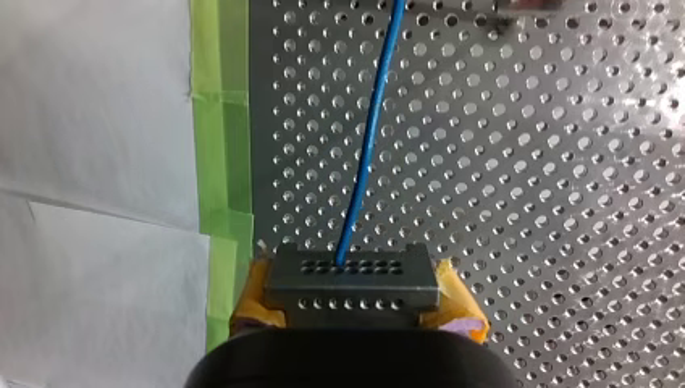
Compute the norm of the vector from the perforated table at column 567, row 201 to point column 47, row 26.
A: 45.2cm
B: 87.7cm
A
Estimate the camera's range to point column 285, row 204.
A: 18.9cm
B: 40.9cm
B
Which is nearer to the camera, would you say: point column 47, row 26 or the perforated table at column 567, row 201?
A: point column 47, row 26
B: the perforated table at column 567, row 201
B
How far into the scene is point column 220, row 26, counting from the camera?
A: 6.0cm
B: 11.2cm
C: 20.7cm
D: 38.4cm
D
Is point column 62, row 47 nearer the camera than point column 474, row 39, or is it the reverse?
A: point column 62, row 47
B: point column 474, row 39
B
